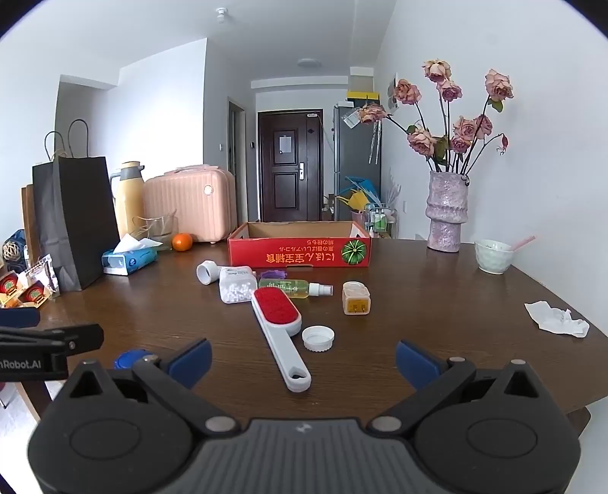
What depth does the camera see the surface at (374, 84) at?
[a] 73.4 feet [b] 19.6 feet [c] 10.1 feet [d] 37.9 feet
[c] 10.1 feet
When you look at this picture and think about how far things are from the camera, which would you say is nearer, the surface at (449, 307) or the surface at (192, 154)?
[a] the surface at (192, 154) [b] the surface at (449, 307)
[b] the surface at (449, 307)
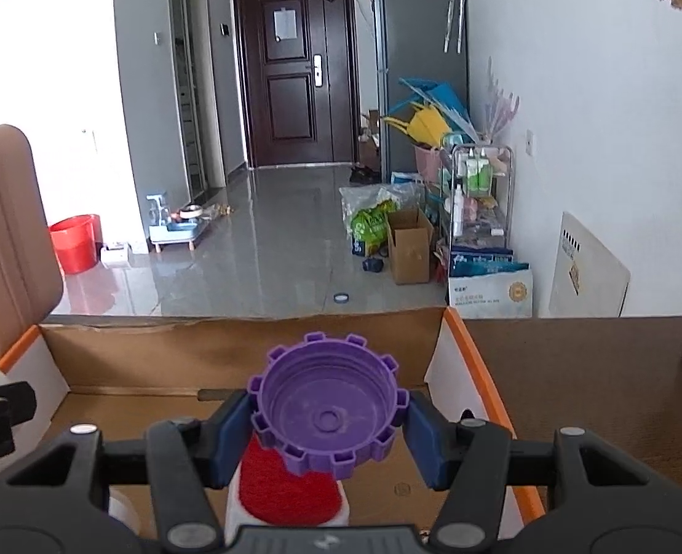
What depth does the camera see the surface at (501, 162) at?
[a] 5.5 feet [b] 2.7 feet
[a] 5.5 feet
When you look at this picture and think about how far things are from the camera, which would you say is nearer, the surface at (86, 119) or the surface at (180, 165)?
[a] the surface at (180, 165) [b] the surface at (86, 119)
[b] the surface at (86, 119)
